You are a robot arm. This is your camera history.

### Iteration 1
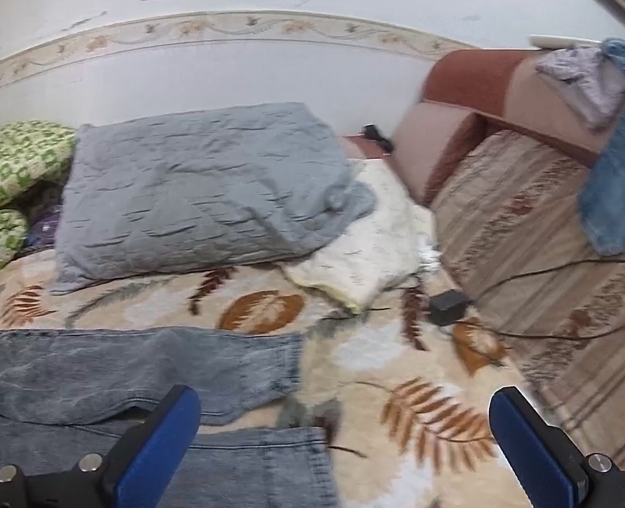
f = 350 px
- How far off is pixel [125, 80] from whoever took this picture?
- Roughly 825 millimeters
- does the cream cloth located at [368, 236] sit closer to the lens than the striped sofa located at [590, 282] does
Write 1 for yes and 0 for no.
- 0
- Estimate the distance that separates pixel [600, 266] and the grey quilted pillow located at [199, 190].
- Roughly 673 millimeters

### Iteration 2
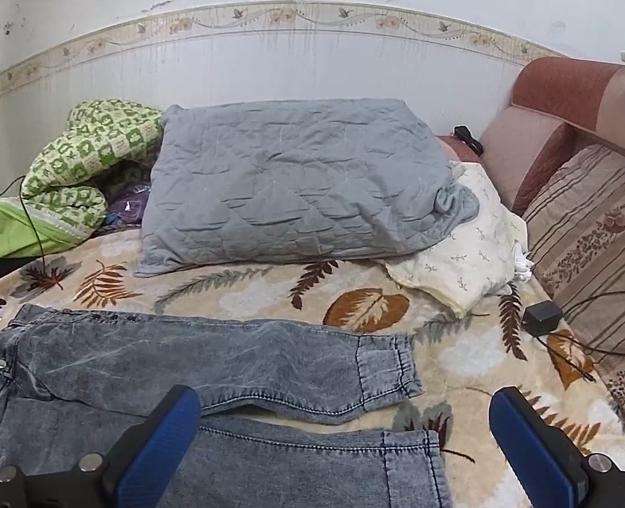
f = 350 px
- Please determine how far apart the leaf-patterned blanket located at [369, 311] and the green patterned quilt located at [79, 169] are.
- Roughly 684 millimeters
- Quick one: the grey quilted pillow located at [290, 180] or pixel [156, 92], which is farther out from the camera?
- Pixel [156, 92]

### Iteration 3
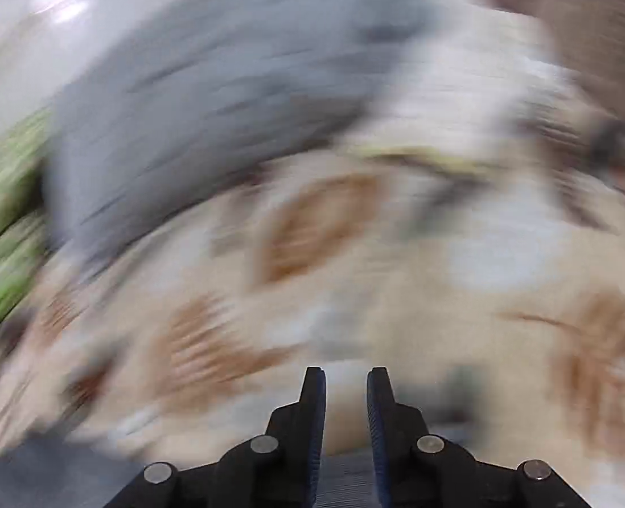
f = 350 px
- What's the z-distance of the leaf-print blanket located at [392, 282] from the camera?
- Roughly 236 millimeters
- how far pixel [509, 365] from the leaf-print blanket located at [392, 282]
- Roughly 96 millimeters
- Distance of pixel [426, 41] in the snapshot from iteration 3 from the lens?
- Roughly 321 millimeters
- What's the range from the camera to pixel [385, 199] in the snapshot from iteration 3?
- Roughly 330 millimeters
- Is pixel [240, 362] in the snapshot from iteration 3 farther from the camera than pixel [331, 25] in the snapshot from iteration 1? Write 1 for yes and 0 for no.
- 0
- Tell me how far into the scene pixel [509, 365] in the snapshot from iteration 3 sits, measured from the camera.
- Roughly 179 millimeters
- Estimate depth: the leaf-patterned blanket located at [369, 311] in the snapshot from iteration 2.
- Roughly 544 millimeters
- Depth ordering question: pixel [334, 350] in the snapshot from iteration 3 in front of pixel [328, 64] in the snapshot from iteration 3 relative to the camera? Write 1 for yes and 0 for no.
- 1
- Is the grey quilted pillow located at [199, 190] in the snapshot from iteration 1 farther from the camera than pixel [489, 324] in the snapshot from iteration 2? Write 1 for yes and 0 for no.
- 1
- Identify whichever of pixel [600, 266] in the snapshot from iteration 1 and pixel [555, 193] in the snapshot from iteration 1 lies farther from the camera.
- Pixel [555, 193] in the snapshot from iteration 1
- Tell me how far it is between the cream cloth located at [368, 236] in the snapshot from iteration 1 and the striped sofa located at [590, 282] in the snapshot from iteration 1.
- Roughly 378 millimeters
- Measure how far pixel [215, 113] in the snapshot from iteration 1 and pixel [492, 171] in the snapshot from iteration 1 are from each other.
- Roughly 606 millimeters
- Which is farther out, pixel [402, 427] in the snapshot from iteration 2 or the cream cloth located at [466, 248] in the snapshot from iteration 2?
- The cream cloth located at [466, 248] in the snapshot from iteration 2
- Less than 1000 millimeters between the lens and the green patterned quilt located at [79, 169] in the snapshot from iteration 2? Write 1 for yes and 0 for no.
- 1
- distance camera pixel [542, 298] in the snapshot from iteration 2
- Roughly 554 millimeters
